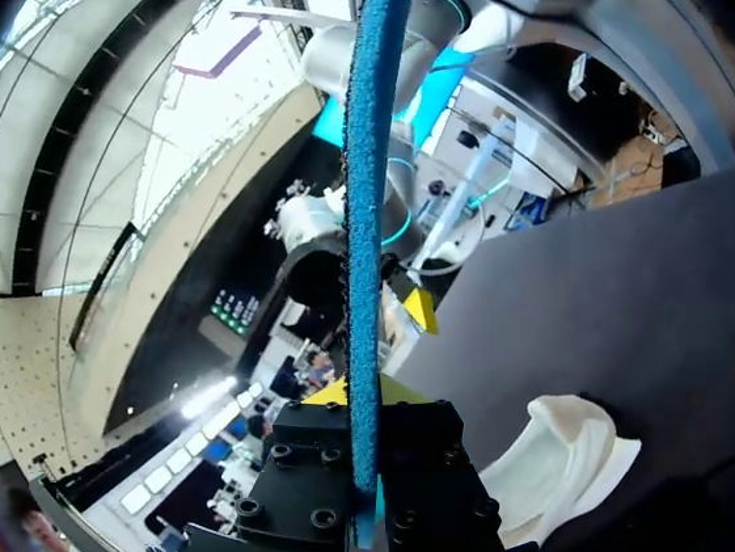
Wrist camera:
<question>Which has more distance from the camera: point [275, 39] or point [165, 228]? Return JSON.</question>
<answer>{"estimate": "point [165, 228]"}</answer>
<question>Which has more distance from the camera: point [150, 335] or point [330, 445]? Return JSON.</question>
<answer>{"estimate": "point [150, 335]"}</answer>
<question>What's the distance from my viewpoint to point [266, 186] (feet)? A rough figure will do. Return JSON.</question>
<answer>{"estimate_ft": 18}</answer>
<question>From where this photo was taken, how far away is point [261, 323] (feet)? A rough figure will do. Return JSON.</question>
<answer>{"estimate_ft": 19}</answer>
<question>Please tell me the depth of point [232, 411] as seen from the camera. (Unit: feet) A rough figure will do. Return JSON.</question>
<answer>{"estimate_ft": 16}</answer>
<question>From point [165, 228], how far is point [330, 445] (feet)? A rough figure will do. Return JSON.</question>
<answer>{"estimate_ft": 20}</answer>
